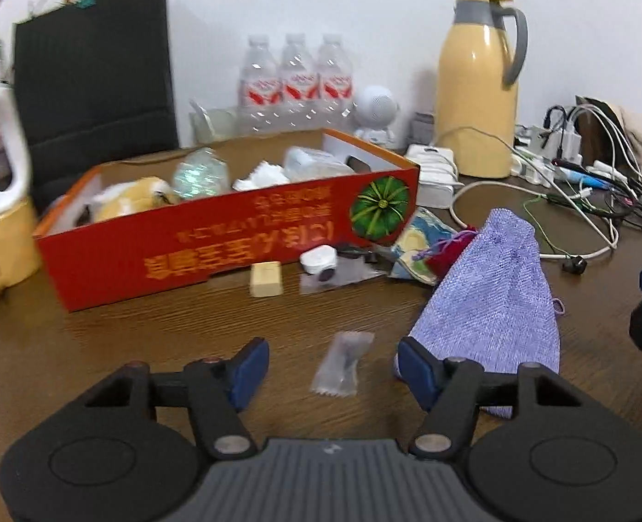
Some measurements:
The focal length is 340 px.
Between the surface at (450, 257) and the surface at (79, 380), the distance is 265 millimetres.
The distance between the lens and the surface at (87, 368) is 182 millimetres.
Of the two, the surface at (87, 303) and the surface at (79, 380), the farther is the surface at (87, 303).
